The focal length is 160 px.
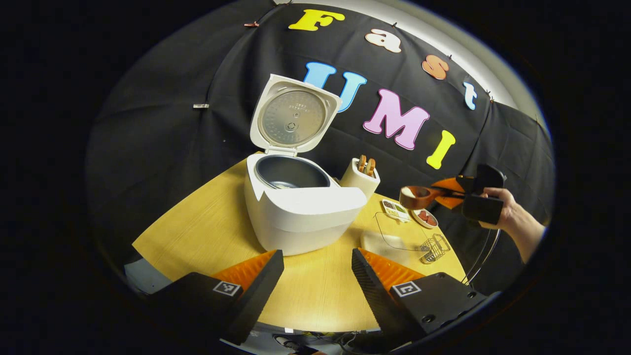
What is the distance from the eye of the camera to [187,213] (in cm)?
29.4

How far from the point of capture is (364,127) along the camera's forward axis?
750 millimetres

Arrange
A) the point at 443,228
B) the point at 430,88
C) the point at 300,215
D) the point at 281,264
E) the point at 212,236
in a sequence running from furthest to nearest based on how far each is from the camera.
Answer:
the point at 443,228 → the point at 430,88 → the point at 212,236 → the point at 300,215 → the point at 281,264

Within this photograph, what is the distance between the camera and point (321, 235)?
0.305 m

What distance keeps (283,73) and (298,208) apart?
79.7 cm

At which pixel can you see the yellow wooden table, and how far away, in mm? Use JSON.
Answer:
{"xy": [197, 231], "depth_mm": 270}

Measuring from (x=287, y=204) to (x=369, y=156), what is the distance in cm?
69.7

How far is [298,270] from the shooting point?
0.302 metres

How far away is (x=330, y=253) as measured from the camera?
38.0 cm

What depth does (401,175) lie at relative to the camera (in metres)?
0.856

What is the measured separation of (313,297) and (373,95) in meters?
0.935

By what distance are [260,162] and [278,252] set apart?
29.7cm

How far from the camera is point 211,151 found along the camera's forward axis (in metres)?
0.735

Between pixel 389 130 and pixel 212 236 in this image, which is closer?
pixel 212 236

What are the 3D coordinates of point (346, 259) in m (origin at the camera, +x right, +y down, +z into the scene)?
(0.077, 0.238, 0.372)

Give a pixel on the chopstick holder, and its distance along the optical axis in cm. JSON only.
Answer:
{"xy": [360, 180], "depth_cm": 55.6}

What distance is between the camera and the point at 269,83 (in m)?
0.294

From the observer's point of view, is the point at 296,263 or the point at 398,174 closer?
the point at 296,263

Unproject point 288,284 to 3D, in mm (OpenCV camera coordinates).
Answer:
(-61, 241, 258)
